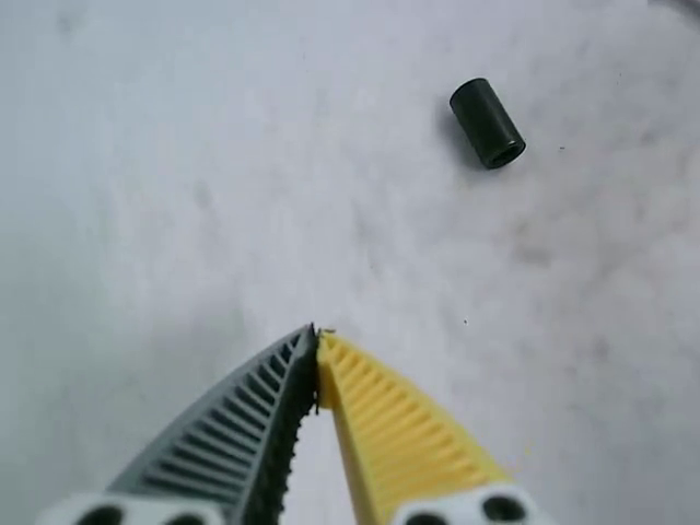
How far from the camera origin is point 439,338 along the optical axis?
186 millimetres

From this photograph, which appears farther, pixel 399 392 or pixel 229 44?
pixel 229 44

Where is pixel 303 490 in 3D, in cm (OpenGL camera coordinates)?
(-1.7, -7.9, -17.0)

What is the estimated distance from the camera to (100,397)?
0.19 meters

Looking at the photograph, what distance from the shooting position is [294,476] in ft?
0.56

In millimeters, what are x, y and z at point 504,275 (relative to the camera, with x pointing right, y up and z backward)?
(60, -5, -193)

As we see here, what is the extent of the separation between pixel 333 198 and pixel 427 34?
3.76 inches

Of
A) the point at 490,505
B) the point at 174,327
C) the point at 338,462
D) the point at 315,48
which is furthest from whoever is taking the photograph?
the point at 315,48

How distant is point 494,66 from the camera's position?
0.23 metres

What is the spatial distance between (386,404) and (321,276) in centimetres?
10.1

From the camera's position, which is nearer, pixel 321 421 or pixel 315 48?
pixel 321 421

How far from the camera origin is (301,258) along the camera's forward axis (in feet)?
0.66

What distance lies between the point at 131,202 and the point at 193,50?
0.279ft

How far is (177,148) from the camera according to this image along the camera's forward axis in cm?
22.5

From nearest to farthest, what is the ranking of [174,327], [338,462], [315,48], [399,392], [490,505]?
1. [490,505]
2. [399,392]
3. [338,462]
4. [174,327]
5. [315,48]

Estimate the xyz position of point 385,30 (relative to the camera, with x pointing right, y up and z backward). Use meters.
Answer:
(0.016, 0.112, -0.239)

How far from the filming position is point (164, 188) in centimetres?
21.7

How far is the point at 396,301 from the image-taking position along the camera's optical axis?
7.58 inches

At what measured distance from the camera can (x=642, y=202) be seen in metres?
0.20

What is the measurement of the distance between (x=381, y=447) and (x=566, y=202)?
15.0 centimetres

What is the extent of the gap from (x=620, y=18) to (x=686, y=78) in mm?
41

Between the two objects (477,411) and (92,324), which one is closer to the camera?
(477,411)

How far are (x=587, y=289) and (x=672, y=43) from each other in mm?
126
